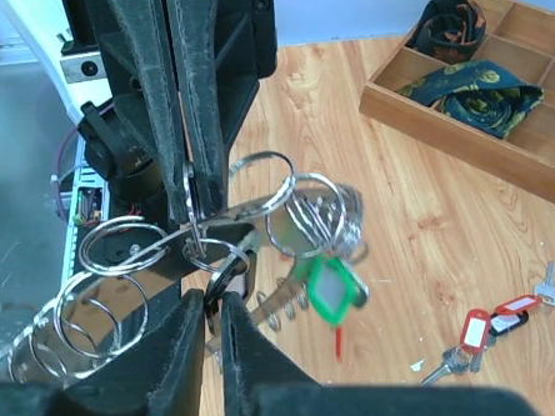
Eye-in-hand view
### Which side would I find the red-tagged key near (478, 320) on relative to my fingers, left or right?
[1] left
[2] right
2

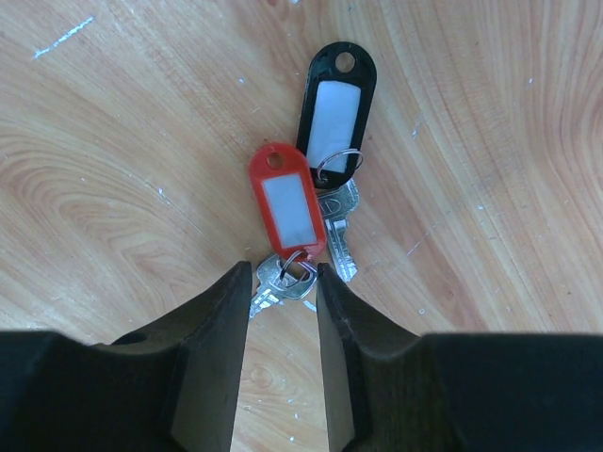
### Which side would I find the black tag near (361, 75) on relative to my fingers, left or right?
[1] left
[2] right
2

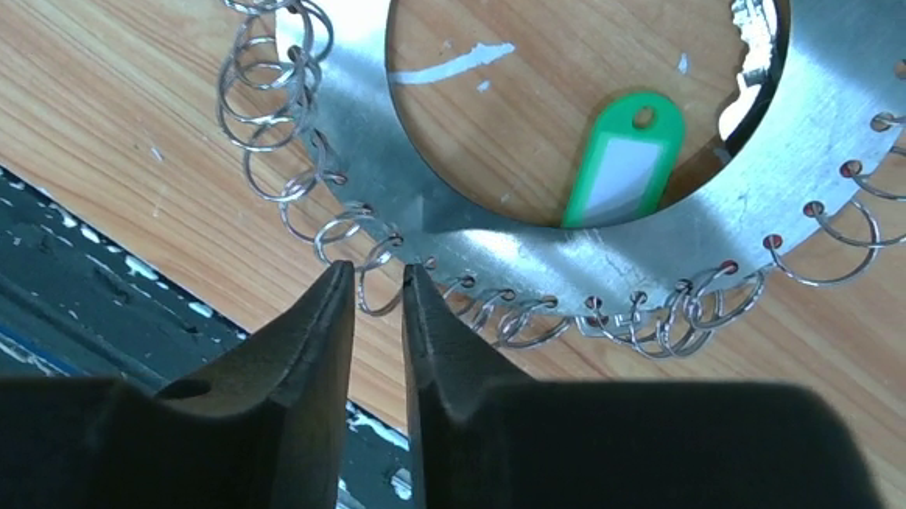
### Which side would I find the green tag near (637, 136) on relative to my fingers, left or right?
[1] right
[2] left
1

